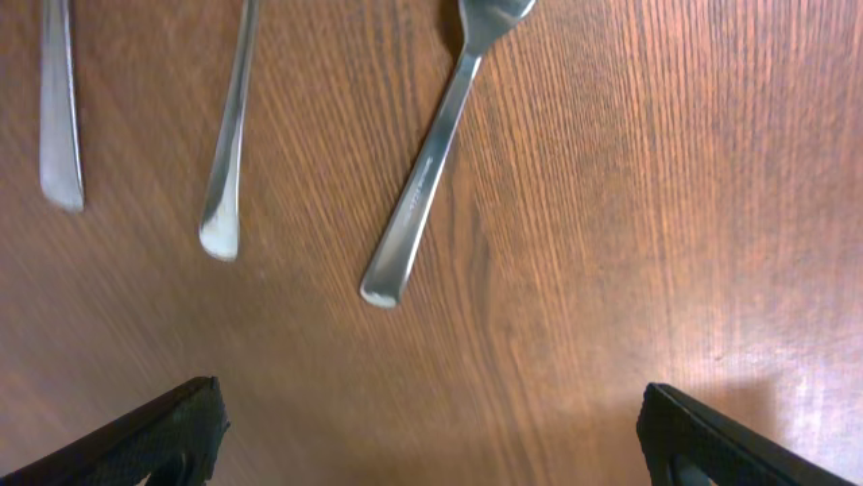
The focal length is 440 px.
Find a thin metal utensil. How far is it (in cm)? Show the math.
Pixel: (61, 182)
Edge pixels: (41, 107), (75, 104)
Size in the image = √((75 - 41)² + (107 - 104)²) = 34 px
Physical size ≈ 1.5 cm
Depth = focal length × physical size / size in the image = 440 × 1.5 / 34 = 19.4 cm
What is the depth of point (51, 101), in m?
0.18
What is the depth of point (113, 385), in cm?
24.4
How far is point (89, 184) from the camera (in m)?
0.20
